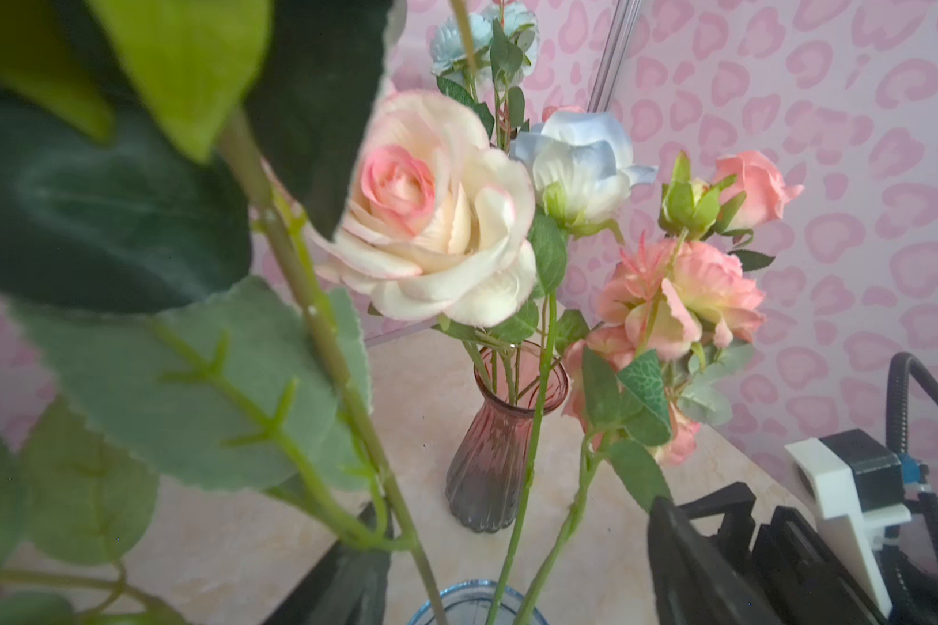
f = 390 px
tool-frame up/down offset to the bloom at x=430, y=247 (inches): up by 1.8
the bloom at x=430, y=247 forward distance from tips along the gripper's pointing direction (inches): 2.2
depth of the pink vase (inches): 16.6
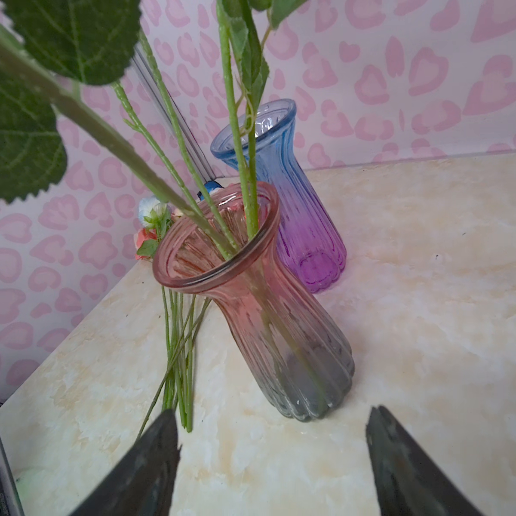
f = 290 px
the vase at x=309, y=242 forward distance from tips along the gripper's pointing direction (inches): 11.2
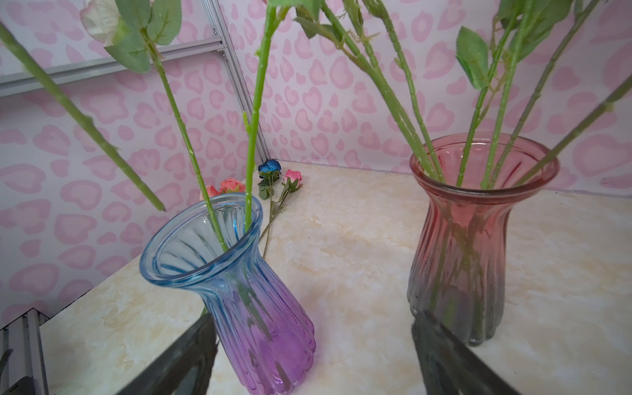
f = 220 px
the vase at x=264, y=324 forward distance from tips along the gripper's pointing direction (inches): 3.1
